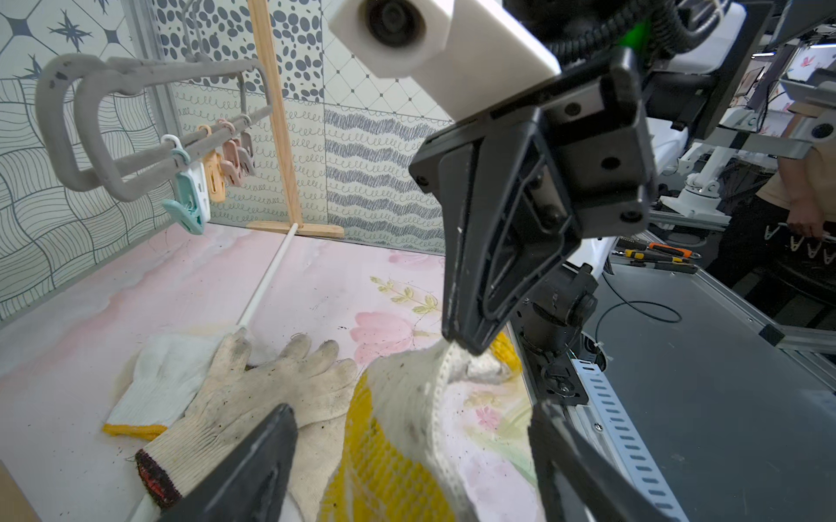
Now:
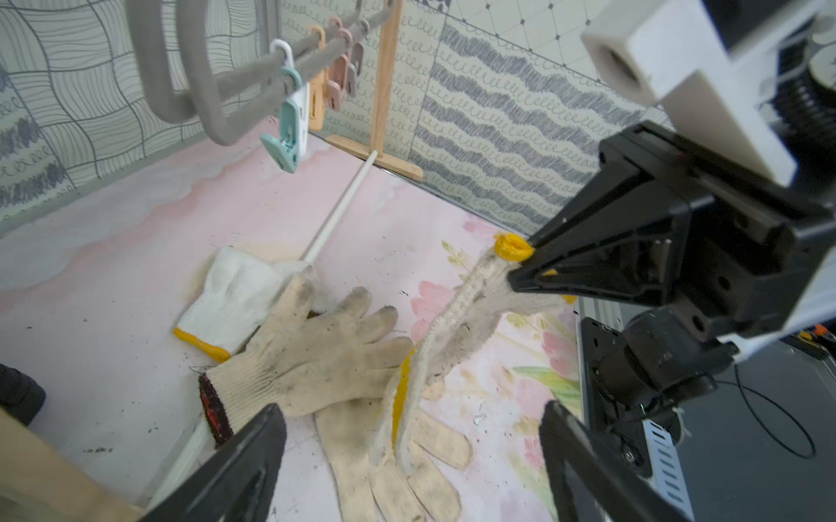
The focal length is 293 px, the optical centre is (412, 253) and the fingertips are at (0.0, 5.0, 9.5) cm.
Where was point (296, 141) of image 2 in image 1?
[197, 206]
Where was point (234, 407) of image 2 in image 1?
[178, 470]
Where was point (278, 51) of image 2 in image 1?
[167, 141]
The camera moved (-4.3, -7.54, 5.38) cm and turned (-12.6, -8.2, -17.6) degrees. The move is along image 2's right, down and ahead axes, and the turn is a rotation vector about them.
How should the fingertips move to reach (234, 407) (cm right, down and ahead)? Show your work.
Match in image 1: (178, 470)
Lens distortion: small
Without the rotation = (178, 470) rotated by (12.6, 8.2, 17.6) degrees = (223, 312)
Parallax in y = 312 - 407 = -95 px
Pixels from centre = 312 - 253 = 59 px
Depth = (focal length * move down - pixels from centre * move ahead) / parallax = (293 * (-7.54) - 59 * 5.38) / (-95) = (-2209.22 - 317.42) / (-95) = -2526.64 / (-95) = 26.6 cm
Right of the camera ≈ -16.1 cm
Down from the camera ≈ 13.1 cm
From the fingertips = (right, down, depth) - fingertips = (-16.1, 13.1, 26.6) - (0.0, 5.0, 9.5) = (-16.1, 8.1, 17.1) cm
If I closed now, would that point be between the fingertips? no
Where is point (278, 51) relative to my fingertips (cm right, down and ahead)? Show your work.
Match in image 1: (167, 141)
Lens distortion: small
Without the rotation = (167, 141) rotated by (12.6, 8.2, 17.6) degrees = (258, 7)
Parallax in y = 7 - 51 = -44 px
Pixels from centre = 7 - 253 = -246 px
Depth = (focal length * move down - pixels from centre * move ahead) / parallax = (293 * (-7.54) - (-246) * 5.38) / (-44) = (-2209.22 - (-1323.48)) / (-44) = -885.74 / (-44) = 20.1 cm
Right of the camera ≈ -9.3 cm
Down from the camera ≈ -13.0 cm
From the fingertips = (right, down, depth) - fingertips = (-9.3, -13.0, 20.1) - (0.0, 5.0, 9.5) = (-9.3, -18.0, 10.6) cm
If I closed now, would that point be between the fingertips? no
